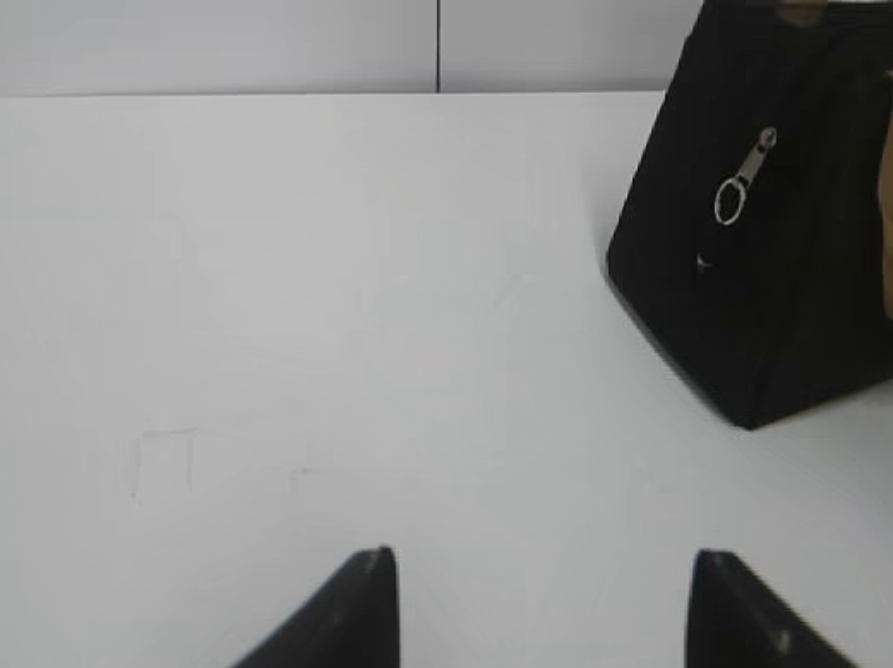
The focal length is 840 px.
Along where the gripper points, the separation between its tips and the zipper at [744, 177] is 28.6 centimeters.
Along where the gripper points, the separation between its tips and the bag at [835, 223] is 25.9 centimeters.
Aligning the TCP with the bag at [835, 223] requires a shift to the right.
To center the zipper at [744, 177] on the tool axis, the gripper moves 9.1 centimeters to the right and 2.9 centimeters up.
